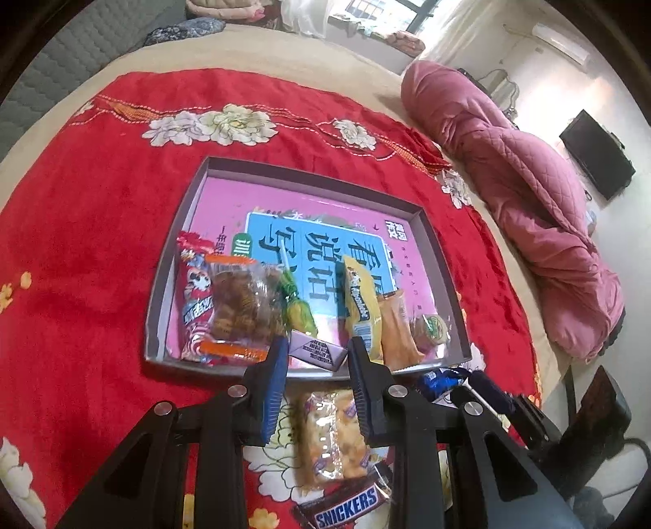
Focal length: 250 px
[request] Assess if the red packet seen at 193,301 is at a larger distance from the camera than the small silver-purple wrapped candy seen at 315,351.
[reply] Yes
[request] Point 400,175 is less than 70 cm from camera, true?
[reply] Yes
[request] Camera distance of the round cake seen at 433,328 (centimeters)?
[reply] 23.5 cm
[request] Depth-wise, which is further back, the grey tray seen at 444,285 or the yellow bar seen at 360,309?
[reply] The grey tray
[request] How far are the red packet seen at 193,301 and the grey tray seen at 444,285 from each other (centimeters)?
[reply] 27.3 cm
